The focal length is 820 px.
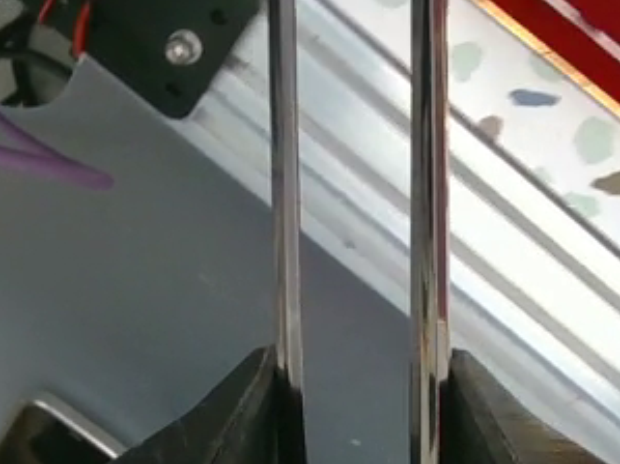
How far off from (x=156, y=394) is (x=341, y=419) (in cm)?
11.1

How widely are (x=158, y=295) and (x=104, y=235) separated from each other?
0.129 feet

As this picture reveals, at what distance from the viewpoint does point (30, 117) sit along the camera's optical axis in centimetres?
38.0

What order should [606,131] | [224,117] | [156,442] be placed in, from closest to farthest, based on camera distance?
1. [156,442]
2. [606,131]
3. [224,117]

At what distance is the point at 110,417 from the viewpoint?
48.8 cm

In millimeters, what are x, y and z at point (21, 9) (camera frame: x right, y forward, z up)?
(-115, 339, 89)

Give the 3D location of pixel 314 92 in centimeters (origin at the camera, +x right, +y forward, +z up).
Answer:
(0.2, 31.9, 5.4)

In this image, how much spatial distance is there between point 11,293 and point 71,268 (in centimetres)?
5.3

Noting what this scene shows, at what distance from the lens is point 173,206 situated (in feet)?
1.237

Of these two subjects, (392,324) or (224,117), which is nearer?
(224,117)

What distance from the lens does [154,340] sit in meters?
0.433

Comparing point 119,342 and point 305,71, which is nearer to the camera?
point 305,71

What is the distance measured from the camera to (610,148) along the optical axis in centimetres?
28.5

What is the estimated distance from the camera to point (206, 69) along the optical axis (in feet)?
1.054

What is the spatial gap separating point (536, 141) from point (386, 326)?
0.115 m

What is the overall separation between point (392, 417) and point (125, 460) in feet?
1.048

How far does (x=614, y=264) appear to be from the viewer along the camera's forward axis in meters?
0.310

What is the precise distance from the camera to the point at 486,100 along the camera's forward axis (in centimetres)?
29.4

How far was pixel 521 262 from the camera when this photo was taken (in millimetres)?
325

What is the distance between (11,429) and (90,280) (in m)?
0.157

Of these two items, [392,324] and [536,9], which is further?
[392,324]

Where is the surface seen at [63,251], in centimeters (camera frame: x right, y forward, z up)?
(-12.4, 42.2, -1.0)

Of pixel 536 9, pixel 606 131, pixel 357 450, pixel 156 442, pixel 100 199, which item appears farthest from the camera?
pixel 357 450
